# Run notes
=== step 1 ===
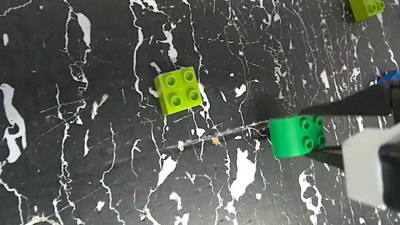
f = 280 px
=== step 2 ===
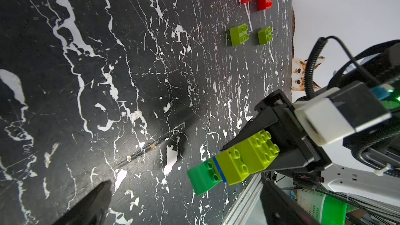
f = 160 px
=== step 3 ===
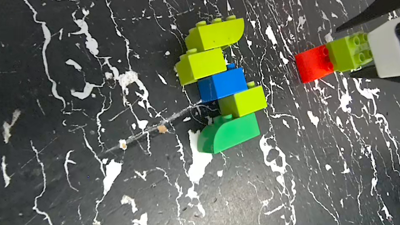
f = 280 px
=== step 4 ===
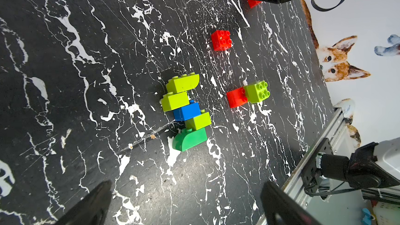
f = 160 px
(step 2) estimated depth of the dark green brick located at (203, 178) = 18.1cm
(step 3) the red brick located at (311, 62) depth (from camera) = 30.3cm
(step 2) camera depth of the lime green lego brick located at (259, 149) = 16.6cm
